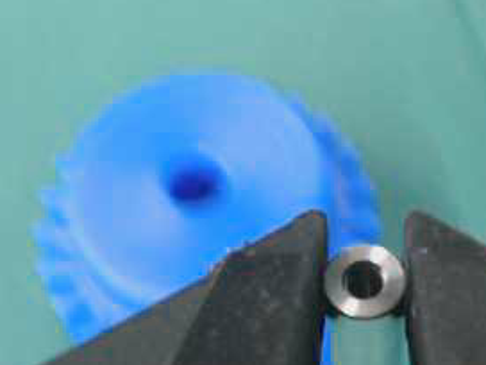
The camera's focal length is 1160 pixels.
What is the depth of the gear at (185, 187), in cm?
27.3
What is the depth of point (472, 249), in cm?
13.4
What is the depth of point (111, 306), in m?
0.26
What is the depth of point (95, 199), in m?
0.26
